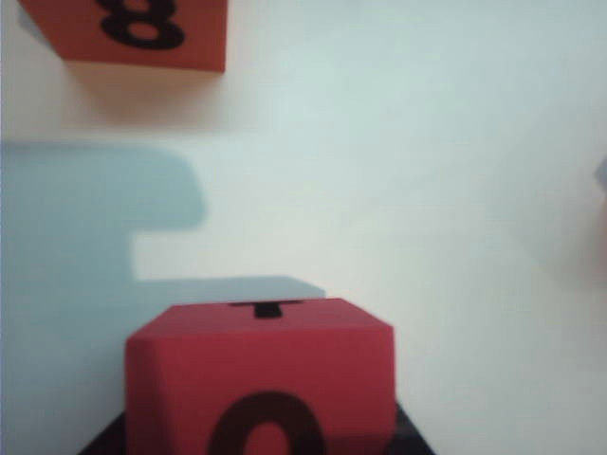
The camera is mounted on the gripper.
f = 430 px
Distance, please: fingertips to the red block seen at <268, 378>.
0.021m.
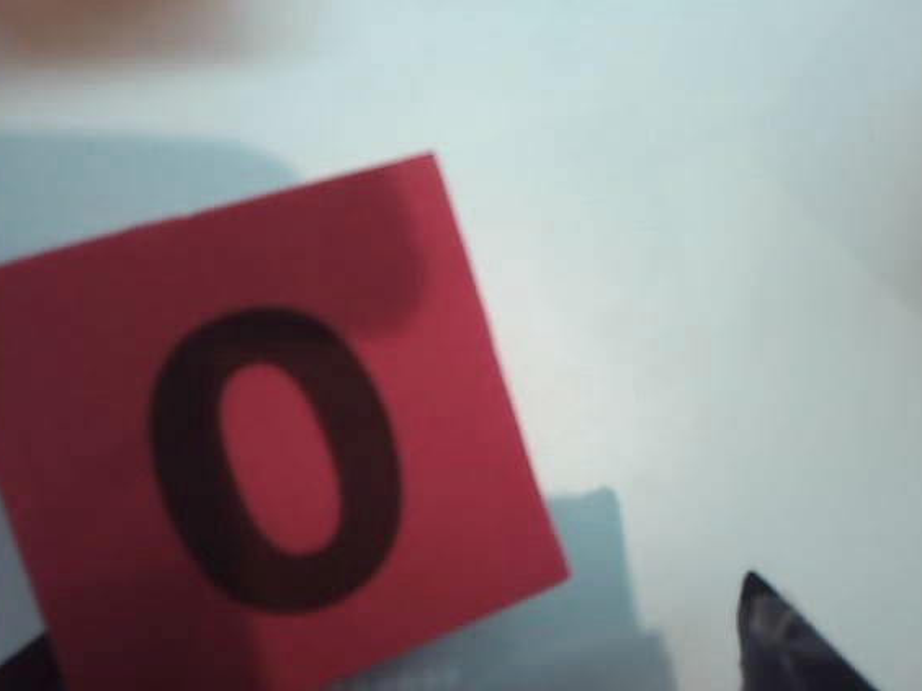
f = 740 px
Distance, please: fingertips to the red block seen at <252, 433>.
0.036m.
